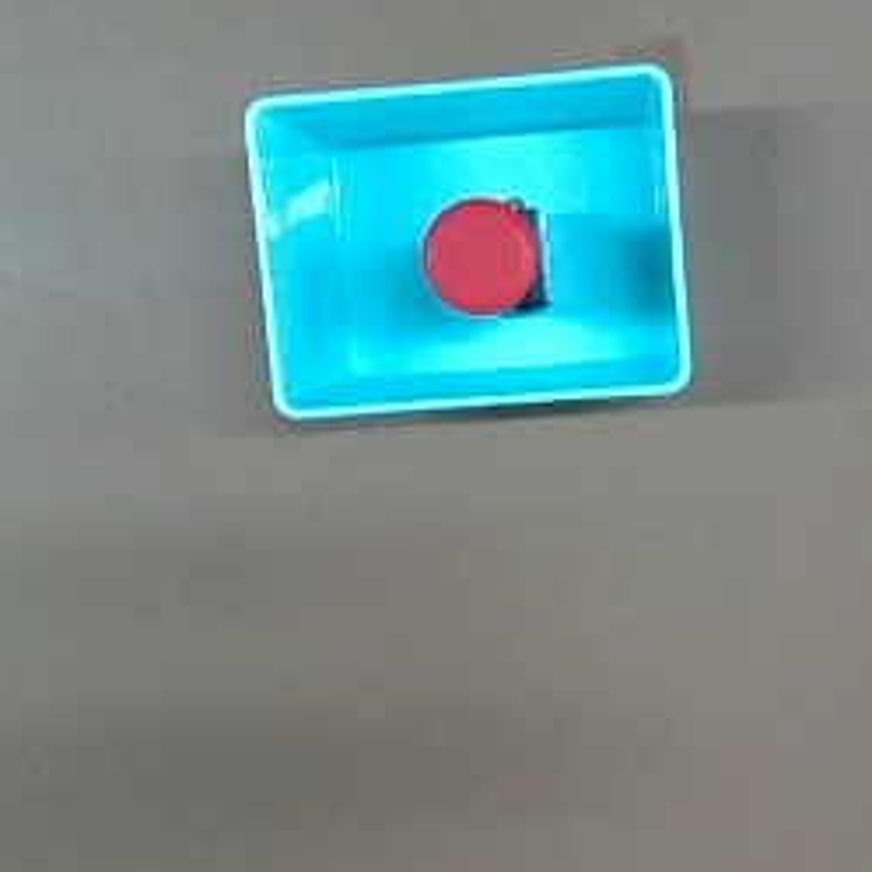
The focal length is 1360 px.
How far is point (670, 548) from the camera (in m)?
0.54
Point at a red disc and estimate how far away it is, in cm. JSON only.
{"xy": [481, 246], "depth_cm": 44.2}
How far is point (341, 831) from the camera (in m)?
0.56
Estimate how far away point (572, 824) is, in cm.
55.2
